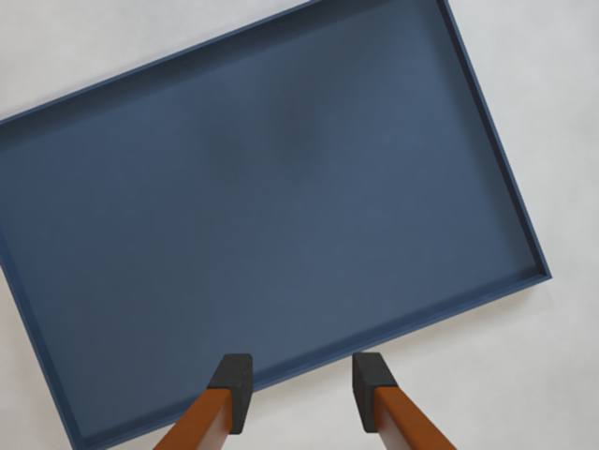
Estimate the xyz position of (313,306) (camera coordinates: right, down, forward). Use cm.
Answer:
(0.9, 5.2, 25.9)

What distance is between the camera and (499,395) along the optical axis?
26.2 centimetres

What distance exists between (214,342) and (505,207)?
20.5 cm

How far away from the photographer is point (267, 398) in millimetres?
262

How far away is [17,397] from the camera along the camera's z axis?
262 millimetres

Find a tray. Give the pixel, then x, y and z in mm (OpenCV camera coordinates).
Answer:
(256, 210), at (-27, -9, 258)

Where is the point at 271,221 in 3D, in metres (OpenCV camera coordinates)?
(-0.018, -0.002, 0.258)

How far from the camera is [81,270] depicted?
25.9cm

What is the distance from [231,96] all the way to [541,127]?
20.0 centimetres

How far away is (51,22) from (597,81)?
354 millimetres

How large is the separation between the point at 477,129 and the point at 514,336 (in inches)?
5.31

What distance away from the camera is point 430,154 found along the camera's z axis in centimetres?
25.8

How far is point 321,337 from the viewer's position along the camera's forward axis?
25.9 cm

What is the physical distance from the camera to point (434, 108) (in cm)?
25.7

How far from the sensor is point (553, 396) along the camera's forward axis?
10.33 inches
